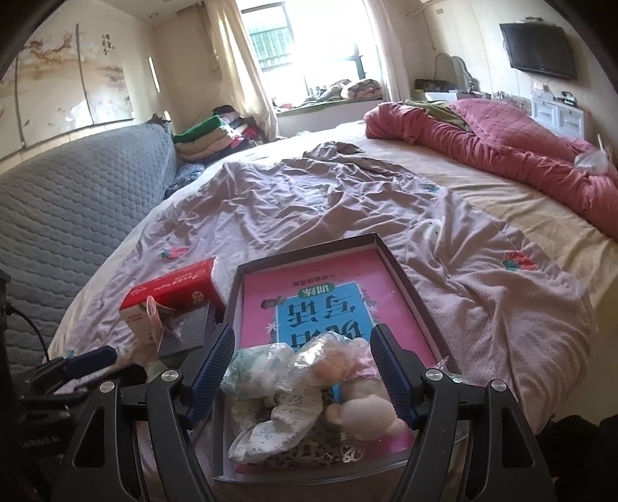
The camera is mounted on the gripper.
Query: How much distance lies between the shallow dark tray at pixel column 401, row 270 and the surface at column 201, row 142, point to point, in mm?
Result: Approx. 1922 mm
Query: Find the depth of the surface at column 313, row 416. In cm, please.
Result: Approx. 15.7 cm
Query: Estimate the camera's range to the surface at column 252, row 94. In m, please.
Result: Approx. 2.080 m
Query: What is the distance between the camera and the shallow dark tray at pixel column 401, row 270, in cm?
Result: Approx. 27.8 cm
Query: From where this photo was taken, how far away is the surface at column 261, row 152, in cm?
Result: Approx. 139.4 cm
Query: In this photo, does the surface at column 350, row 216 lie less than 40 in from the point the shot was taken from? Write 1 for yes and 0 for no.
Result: 1
